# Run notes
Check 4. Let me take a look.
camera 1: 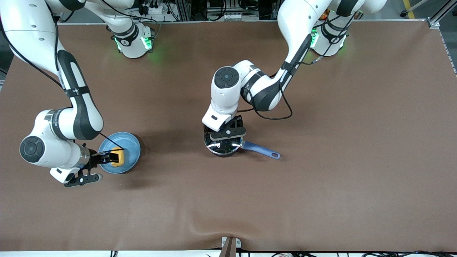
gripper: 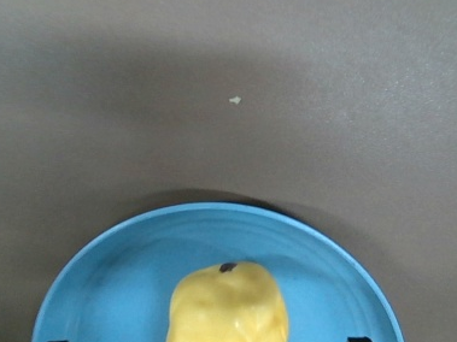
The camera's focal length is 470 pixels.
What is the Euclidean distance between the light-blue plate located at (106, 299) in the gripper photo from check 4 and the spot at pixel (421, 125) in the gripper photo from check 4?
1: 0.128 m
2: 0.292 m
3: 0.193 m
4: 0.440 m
3
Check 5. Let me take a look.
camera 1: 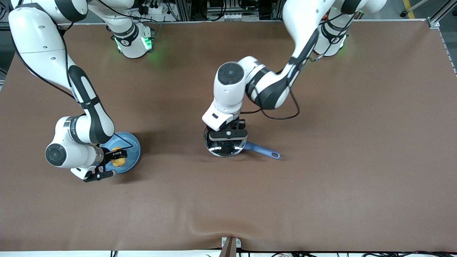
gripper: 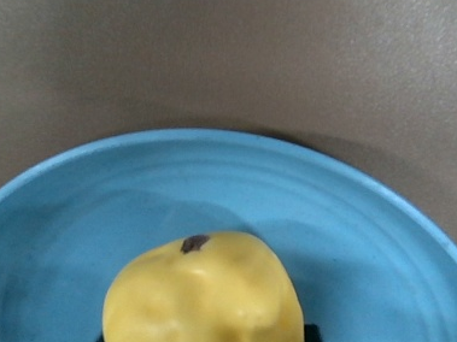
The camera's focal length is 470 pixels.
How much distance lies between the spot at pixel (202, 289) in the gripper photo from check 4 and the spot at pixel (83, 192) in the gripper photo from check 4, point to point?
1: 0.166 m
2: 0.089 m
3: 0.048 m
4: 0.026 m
2
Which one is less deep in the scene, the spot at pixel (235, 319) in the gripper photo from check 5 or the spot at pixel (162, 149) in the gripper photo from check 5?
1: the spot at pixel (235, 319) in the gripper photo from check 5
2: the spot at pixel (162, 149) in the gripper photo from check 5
1
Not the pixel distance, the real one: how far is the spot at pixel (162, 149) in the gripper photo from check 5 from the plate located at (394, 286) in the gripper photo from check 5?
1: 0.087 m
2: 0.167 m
1
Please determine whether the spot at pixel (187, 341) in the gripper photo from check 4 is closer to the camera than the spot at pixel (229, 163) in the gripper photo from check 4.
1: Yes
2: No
1
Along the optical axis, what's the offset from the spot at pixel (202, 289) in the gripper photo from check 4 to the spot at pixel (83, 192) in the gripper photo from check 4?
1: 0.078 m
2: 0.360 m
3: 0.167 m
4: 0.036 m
4
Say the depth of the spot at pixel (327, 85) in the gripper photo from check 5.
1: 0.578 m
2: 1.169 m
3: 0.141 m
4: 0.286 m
3
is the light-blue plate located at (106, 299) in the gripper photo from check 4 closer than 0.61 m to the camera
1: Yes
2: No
1
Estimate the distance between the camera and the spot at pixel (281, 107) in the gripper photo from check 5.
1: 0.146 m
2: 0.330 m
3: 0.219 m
1
